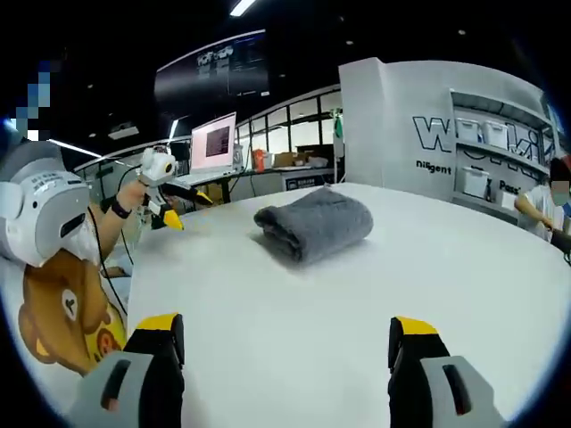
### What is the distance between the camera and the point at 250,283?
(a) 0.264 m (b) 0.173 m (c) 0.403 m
a

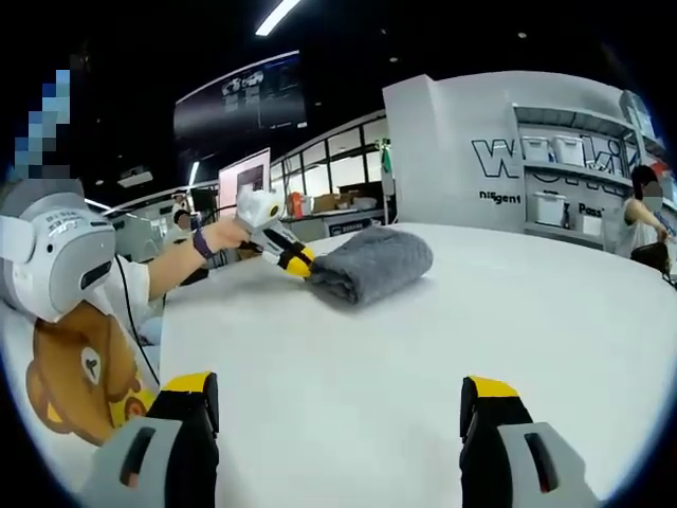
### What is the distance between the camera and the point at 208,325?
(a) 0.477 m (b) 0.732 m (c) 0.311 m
c

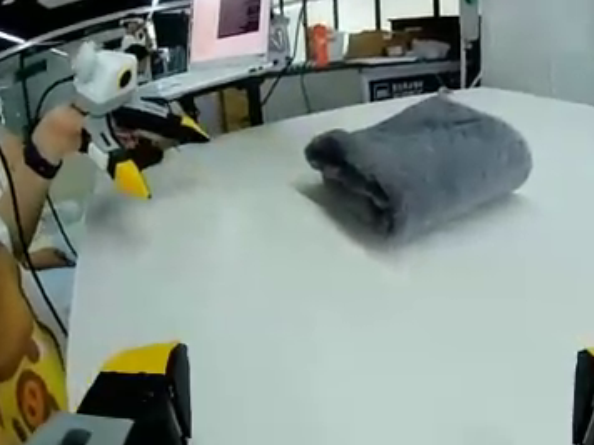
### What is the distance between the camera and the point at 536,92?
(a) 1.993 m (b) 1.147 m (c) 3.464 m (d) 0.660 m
a

